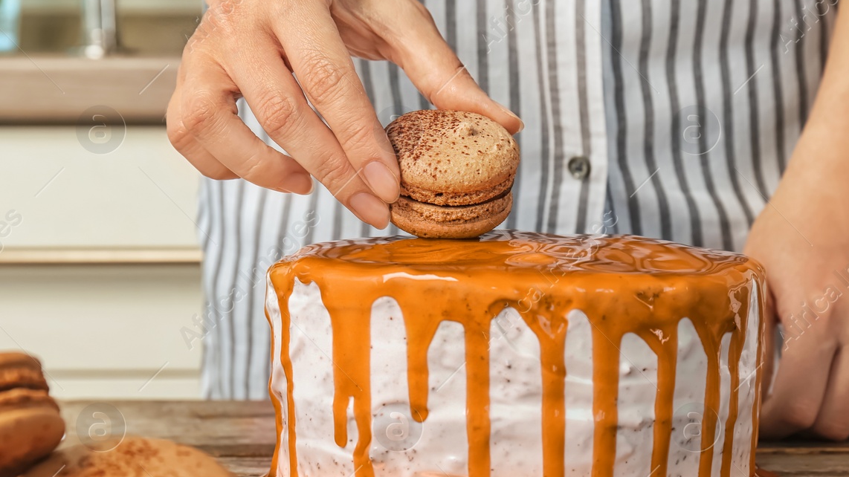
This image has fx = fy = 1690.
How far do you reckon the macaron held in hand at pixel (452, 173) is from the caramel cake at pixel (515, 383)? Answer in mm.
Answer: 85
open gripper how much for the macaron held in hand at pixel (452, 173)? Answer in mm.
Answer: 48
